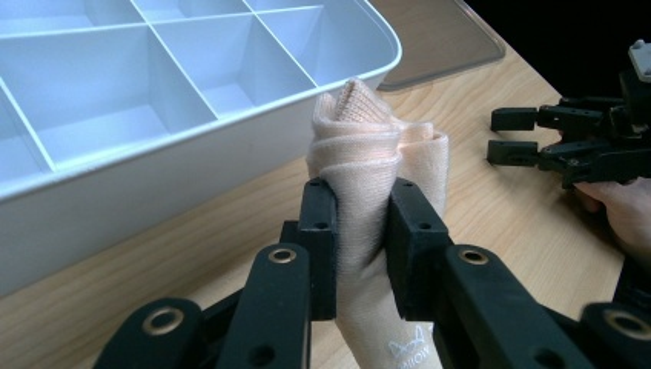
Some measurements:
**Tell me if the spot at pixel x=438, y=91 is farther away than the spot at pixel x=380, y=228.
Options: No | Yes**
Yes

**the spot at pixel x=604, y=214 further than 80 centimetres from cam
Options: No | Yes**
No

**How far is it from the spot at pixel x=380, y=228 over to the rolled peach sock near x=376, y=154?
Options: 1 centimetre | 4 centimetres | 2 centimetres**
2 centimetres

